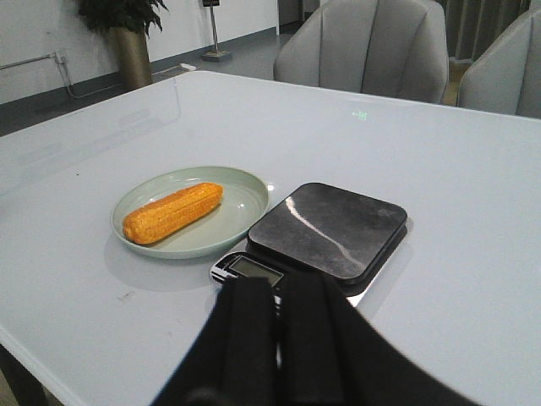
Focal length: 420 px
Q1. Does the spot at 78,207 fall at a range of less than 100 cm from the camera?
a. Yes
b. No
A1. a.

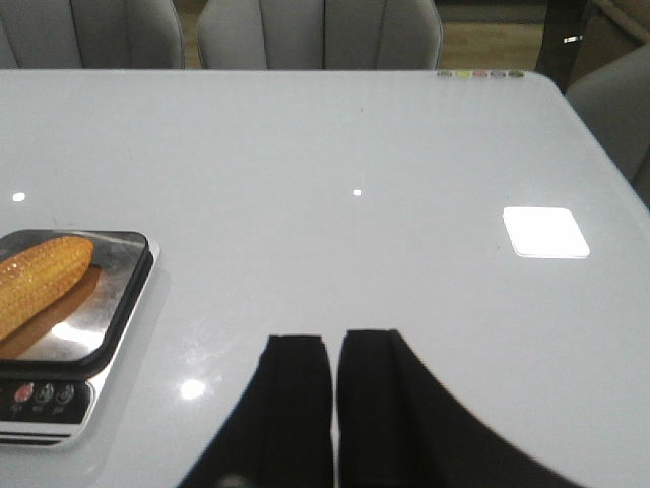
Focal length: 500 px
Q2. Does the spot at 222,130 fall at a range of less than 30 cm from the camera?
a. No
b. Yes
A2. a.

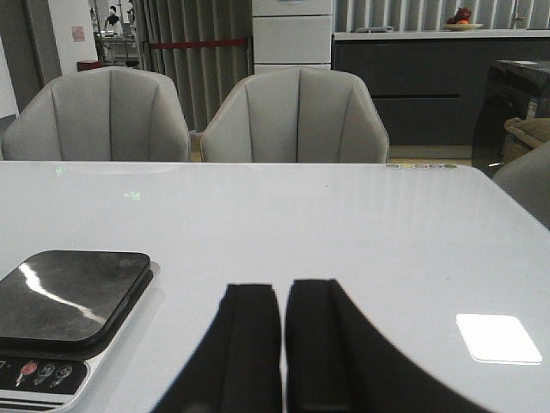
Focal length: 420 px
Q3. Does the spot at 83,223 fall at a range of less than 46 cm from the camera?
a. Yes
b. No
A3. b.

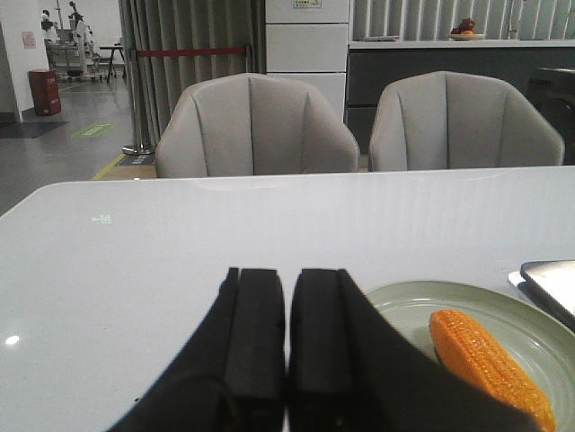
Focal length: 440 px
Q4. Does the spot at 482,152 fall at a range of less than 59 cm from the camera?
a. Yes
b. No
A4. b.

